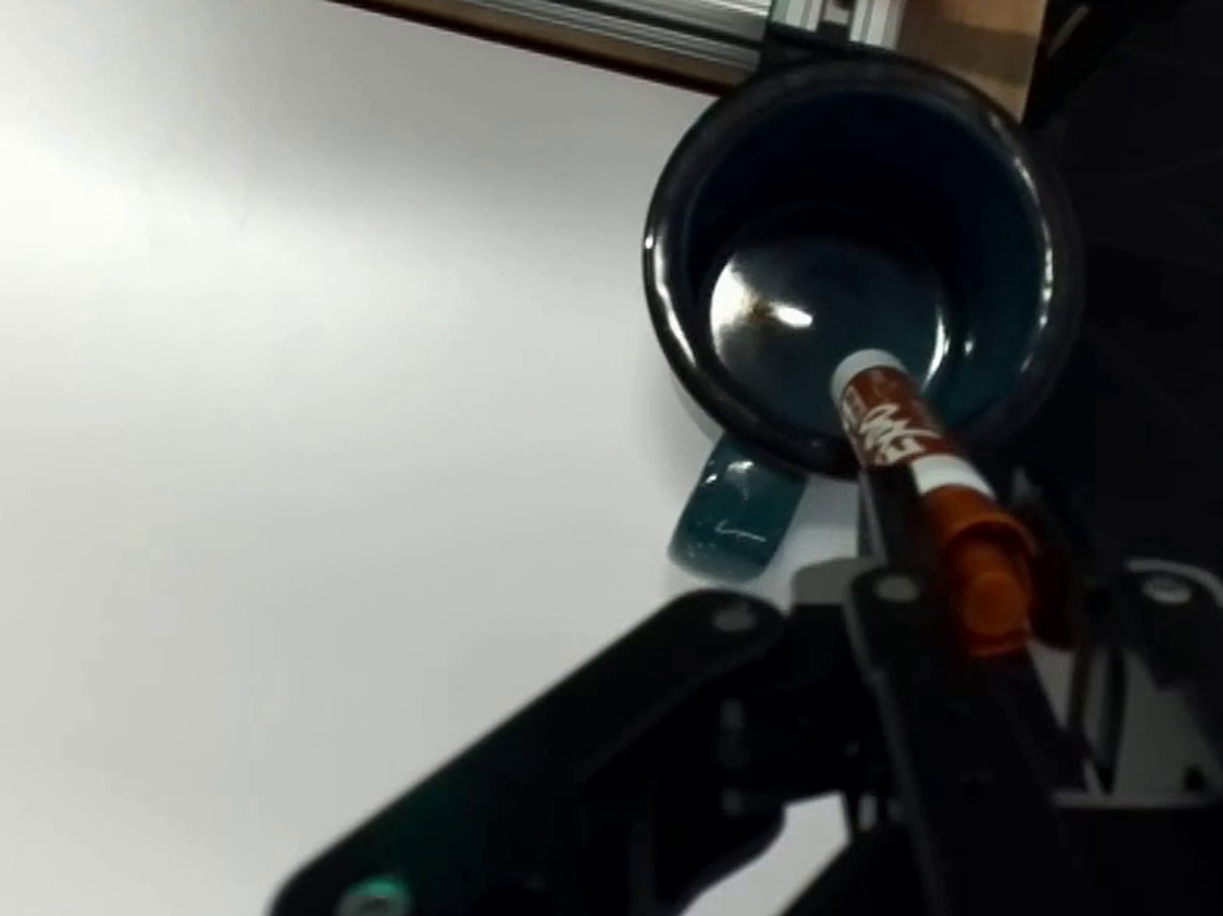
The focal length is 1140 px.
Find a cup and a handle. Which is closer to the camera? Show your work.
Cup: pixel (861, 210), depth ~ 33.2 cm
Handle: pixel (736, 517), depth ~ 27.7 cm
Depths: 27.7 < 33.2
Closer: handle
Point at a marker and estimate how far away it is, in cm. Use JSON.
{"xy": [895, 431], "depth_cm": 18.9}
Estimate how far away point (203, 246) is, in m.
0.344
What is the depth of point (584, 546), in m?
0.345
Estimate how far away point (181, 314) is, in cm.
34.2
